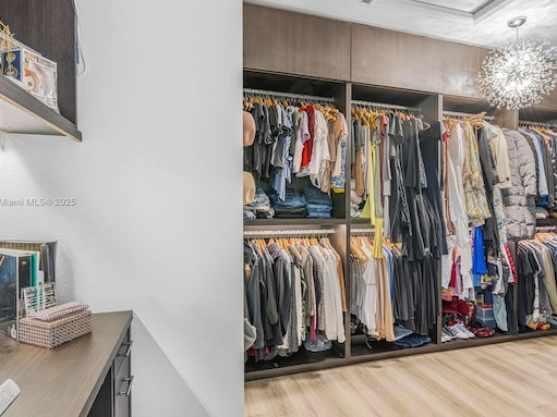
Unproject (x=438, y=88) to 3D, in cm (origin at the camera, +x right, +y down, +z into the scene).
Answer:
(131, -98, 283)

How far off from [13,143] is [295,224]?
5.93ft

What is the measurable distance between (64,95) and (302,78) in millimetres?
1688

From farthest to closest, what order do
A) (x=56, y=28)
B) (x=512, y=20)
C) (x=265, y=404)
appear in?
(x=512, y=20) > (x=265, y=404) > (x=56, y=28)

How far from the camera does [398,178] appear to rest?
102 inches

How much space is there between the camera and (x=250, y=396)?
7.41 feet

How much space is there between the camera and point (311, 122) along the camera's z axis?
253 centimetres

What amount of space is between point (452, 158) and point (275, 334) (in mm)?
1933

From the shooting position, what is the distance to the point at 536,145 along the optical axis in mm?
3052

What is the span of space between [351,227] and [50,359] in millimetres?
2386

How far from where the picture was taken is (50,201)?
4.22 ft

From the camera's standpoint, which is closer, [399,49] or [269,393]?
[269,393]

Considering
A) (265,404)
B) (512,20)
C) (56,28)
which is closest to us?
(56,28)

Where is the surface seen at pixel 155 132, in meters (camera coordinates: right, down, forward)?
(-0.48, -0.30, 1.39)

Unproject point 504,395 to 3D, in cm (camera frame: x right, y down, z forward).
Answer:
(141, 117, 220)

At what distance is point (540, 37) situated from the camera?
2.82m

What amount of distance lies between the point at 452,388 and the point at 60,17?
2.85 m

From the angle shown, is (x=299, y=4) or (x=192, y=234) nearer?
(x=192, y=234)

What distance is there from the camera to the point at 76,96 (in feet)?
4.30

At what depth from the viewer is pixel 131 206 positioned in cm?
136

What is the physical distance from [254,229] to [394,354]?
58.1 inches

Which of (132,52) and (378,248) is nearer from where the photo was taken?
(132,52)

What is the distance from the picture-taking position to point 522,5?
2.38 metres
